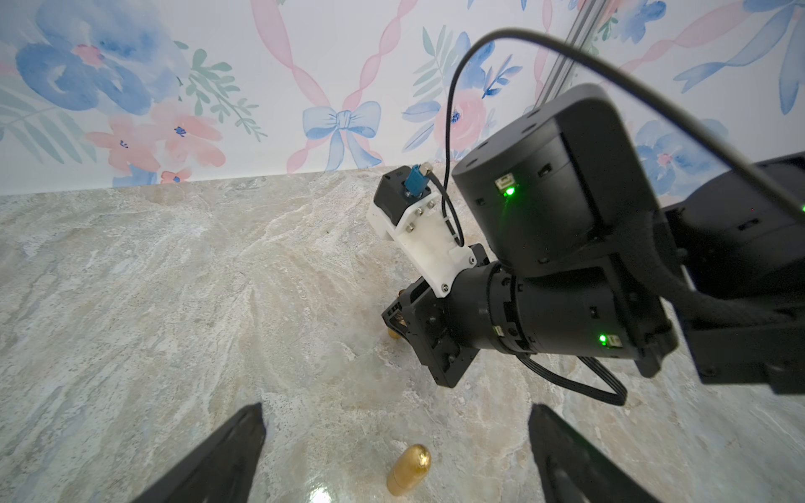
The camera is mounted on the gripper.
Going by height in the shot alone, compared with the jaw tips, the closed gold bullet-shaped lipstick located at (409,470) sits lower.
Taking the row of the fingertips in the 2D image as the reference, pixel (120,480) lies below it.
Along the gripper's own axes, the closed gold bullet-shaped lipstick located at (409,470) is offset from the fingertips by 0.8 centimeters to the right, 10.8 centimeters down and 4.0 centimeters forward.
